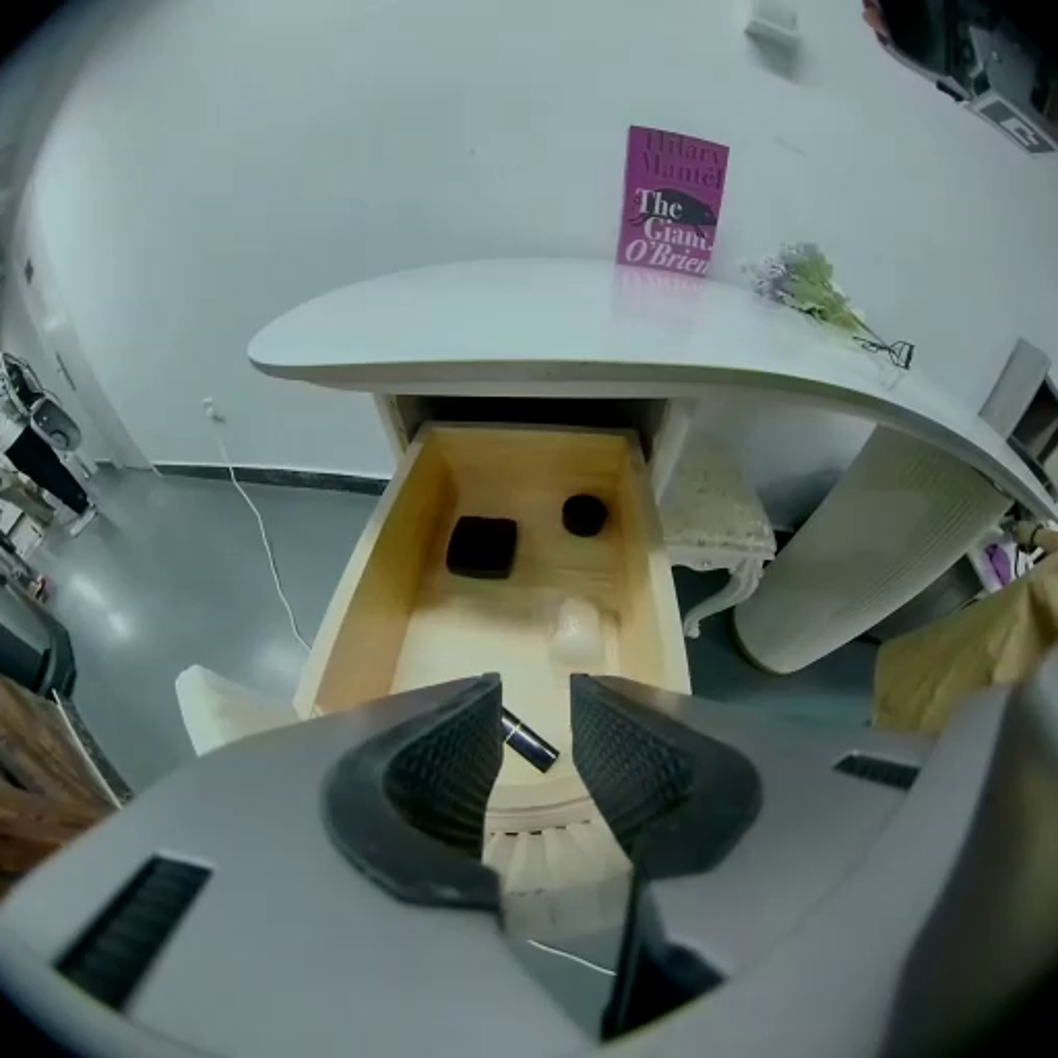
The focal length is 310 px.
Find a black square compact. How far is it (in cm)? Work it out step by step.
Position in the image: (482, 544)
Edge pixels: (447, 548), (515, 548)
Size in pixels = 515 - 447 = 68 px
Real size ~ 6.9 cm
Depth = focal length * real size / size in pixels = 310 * 6.9 / 68 = 31.5 cm
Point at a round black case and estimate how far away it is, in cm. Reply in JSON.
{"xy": [587, 515], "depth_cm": 33.5}
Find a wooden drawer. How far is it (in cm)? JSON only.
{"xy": [366, 600], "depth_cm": 20.0}
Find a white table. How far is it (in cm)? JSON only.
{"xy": [554, 331], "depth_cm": 12.6}
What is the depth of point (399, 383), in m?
0.115
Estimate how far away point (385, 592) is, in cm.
22.6
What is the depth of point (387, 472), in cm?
103.2
